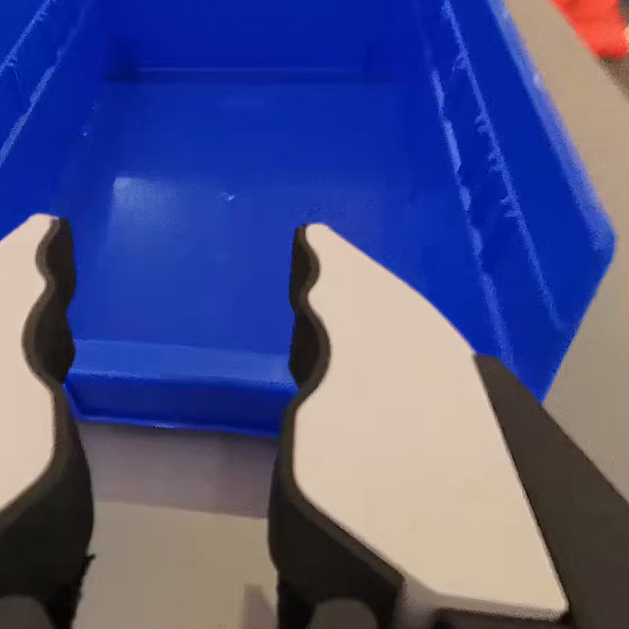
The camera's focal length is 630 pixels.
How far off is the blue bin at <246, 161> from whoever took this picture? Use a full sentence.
The range from the camera to the blue bin at <246, 161> is 34.1 cm.
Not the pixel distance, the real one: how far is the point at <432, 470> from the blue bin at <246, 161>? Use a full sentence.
The point at <432, 470> and the blue bin at <246, 161> are 28.6 cm apart.
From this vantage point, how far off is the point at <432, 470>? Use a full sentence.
From the viewpoint of this photo, the point at <432, 470> is 8.0 cm away.
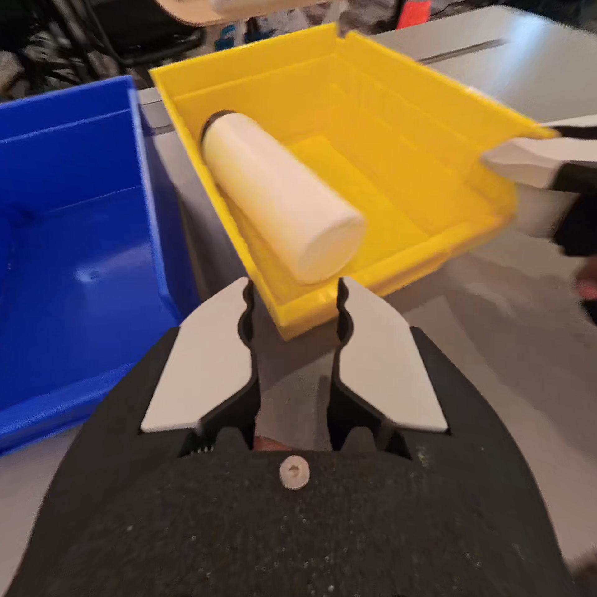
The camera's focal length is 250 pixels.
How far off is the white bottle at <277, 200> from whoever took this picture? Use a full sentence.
The range from the camera to the white bottle at <277, 200> is 19.5 cm.
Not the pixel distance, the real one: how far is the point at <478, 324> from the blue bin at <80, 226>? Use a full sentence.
The point at <478, 324> and the blue bin at <80, 226> are 42.5 cm apart.
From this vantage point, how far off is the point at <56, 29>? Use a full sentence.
From the viewpoint of this photo, the point at <56, 29> is 173.6 cm away.
